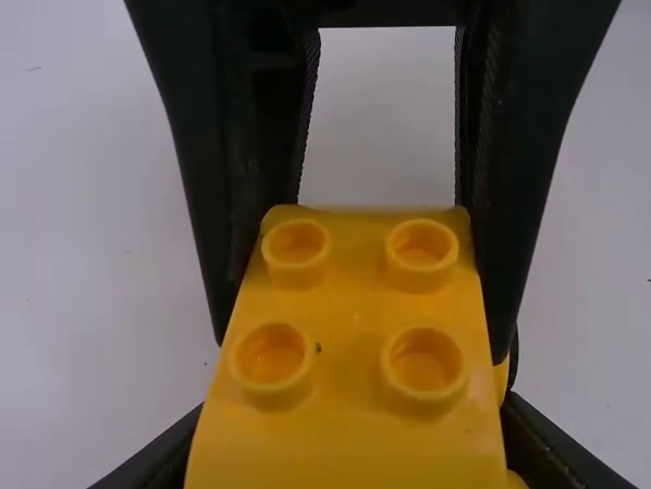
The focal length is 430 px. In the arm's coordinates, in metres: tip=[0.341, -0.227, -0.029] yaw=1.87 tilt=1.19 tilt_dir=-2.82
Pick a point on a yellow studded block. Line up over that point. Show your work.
Yellow studded block: at (359, 463)
Spot straight below the gripper: (359, 419)
Offset right in the image ≈ 0.002 m
Offset up in the image ≈ -0.021 m
Image right, in the arm's axes = (cos(yaw), sin(yaw)) = (cos(1.87), sin(1.87)) = (-0.295, 0.956)
Image up, in the arm's axes = (-sin(yaw), cos(yaw)) = (-0.956, -0.295)
Move = offset right · image right + offset up · image up = 0.002 · (-0.295, 0.956) + (-0.021) · (-0.956, -0.295) = (0.019, 0.008) m
Goal = tip + move = (0.341, -0.227) + (0.019, 0.008) = (0.360, -0.219) m
Length of the move = √(0.019² + 0.008²) = 0.021 m
Lined up to begin with (within 0.02 m)? 0.021 ≥ 0.02, so no
